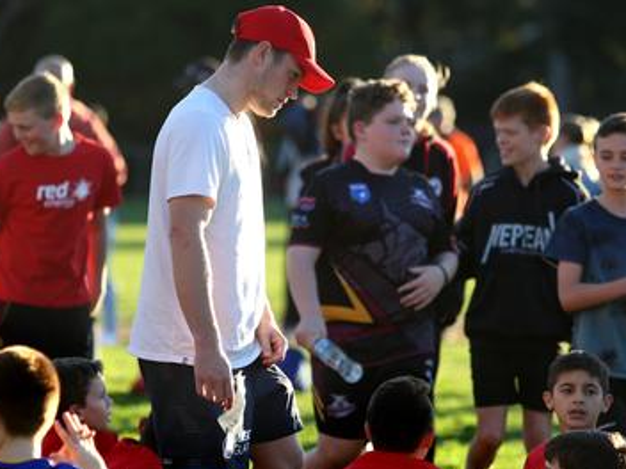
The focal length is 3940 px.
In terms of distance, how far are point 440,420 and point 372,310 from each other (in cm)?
911

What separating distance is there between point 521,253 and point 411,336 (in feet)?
3.34

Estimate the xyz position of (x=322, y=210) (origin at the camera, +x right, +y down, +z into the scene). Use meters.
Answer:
(0.04, -0.11, 17.30)

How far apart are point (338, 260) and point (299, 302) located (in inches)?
28.3

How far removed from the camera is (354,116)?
1727 centimetres

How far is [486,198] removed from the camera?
18450 mm

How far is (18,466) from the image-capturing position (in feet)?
36.5

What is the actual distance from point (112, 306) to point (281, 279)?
1624cm

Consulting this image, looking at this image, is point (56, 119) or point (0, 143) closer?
point (56, 119)

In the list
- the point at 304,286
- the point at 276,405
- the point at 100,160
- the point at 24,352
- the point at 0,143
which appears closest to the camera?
the point at 24,352

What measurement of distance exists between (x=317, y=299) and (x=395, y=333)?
0.58 meters

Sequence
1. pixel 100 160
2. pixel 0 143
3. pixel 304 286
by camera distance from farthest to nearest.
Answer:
pixel 0 143 → pixel 100 160 → pixel 304 286

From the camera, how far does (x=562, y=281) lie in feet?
56.8

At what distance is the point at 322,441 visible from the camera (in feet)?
56.2

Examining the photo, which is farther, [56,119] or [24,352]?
[56,119]

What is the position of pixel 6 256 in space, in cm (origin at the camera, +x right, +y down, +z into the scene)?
(-154, 11, 1980)

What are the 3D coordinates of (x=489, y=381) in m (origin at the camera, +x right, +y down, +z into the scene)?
(0.82, 0.68, 18.29)

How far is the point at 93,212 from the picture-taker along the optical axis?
20209 mm

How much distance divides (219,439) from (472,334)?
16.8 ft

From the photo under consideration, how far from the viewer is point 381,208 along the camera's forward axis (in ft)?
56.8

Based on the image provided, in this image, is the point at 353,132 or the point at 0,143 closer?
the point at 353,132

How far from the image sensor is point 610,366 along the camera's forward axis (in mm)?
17325

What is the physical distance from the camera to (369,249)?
17.4m
